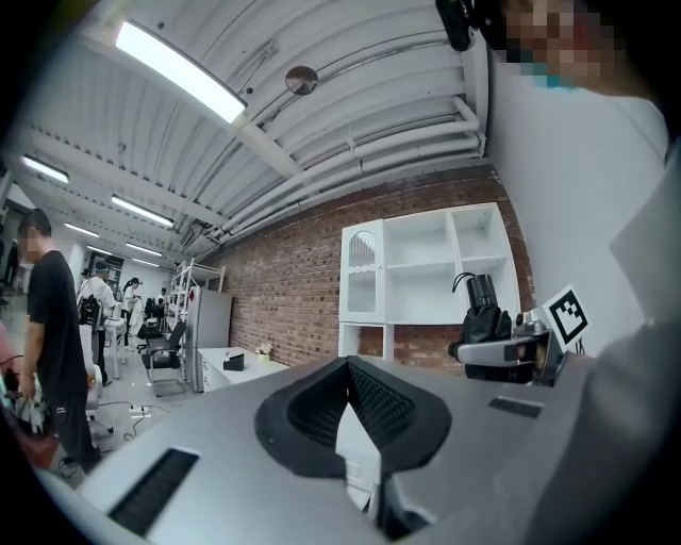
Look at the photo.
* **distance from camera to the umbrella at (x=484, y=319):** 17.5 centimeters
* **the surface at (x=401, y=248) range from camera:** 111.4 centimeters
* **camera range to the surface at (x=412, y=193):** 125.7 centimeters
